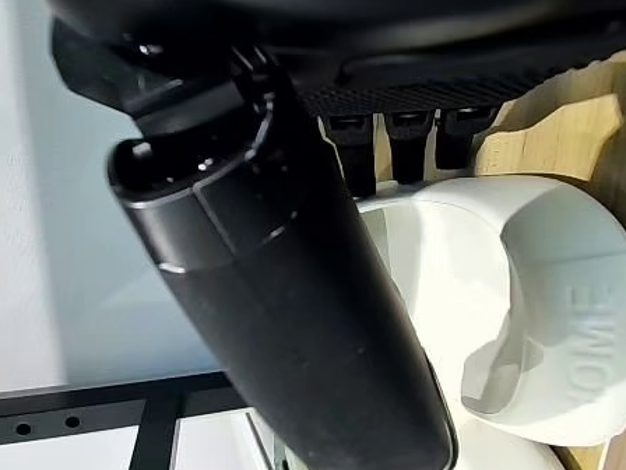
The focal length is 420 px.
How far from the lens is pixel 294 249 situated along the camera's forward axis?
6.4cm

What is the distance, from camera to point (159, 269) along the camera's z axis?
0.215ft

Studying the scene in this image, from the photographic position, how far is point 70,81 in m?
0.07

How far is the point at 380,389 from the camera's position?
79mm

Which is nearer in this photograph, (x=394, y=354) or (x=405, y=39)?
(x=405, y=39)

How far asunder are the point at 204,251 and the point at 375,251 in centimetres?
3.1

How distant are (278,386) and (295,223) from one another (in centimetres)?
3.1

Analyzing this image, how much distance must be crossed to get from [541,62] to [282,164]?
0.04 m

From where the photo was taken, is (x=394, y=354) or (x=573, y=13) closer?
(x=573, y=13)

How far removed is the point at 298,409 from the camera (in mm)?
78

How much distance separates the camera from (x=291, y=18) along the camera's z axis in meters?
0.05

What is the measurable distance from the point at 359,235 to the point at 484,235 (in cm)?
8.1

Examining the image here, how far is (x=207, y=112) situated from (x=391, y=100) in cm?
3.0

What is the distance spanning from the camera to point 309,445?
0.08 metres

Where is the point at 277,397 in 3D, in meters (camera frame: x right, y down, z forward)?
(-0.006, 0.029, 0.077)

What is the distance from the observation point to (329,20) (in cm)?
5.0

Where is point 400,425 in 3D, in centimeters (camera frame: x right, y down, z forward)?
(1.8, 3.9, 8.6)

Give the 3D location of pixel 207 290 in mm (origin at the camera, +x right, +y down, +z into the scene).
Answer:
(-15, 8, 64)

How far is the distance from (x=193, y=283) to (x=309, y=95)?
34mm

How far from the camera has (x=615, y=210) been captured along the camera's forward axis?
113 mm
